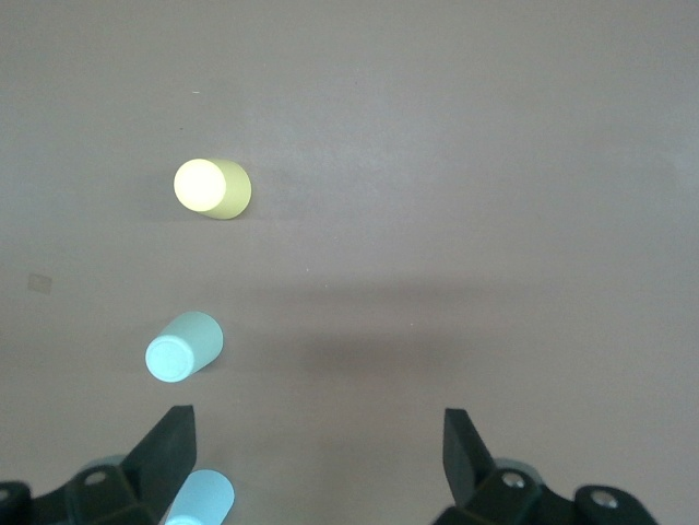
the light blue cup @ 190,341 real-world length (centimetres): 9.6
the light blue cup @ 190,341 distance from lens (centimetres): 48.9
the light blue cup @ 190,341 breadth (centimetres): 6.7
